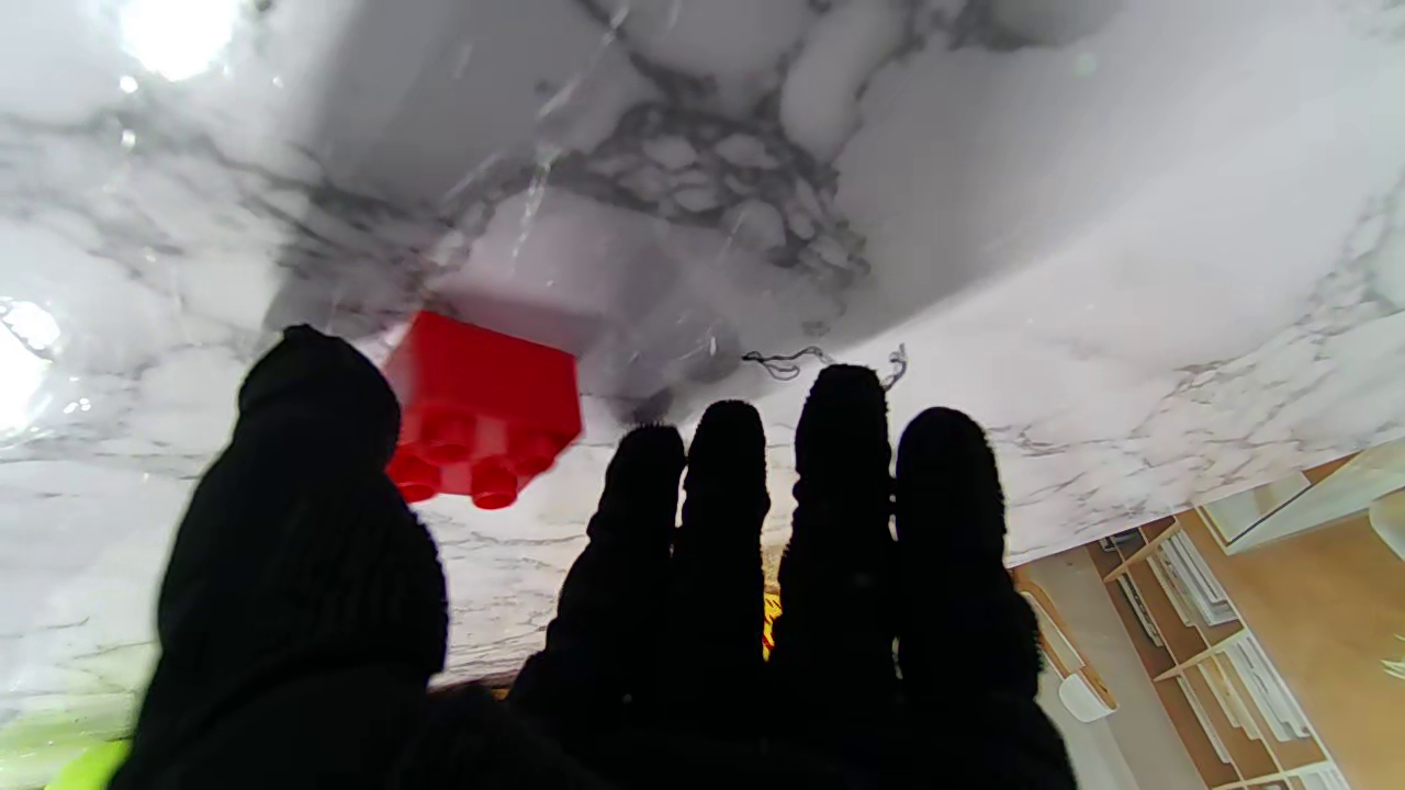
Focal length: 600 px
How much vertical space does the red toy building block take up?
0.025 m
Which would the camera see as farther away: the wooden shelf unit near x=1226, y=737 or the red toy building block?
the wooden shelf unit
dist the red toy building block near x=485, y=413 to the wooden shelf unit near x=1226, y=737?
0.860 m
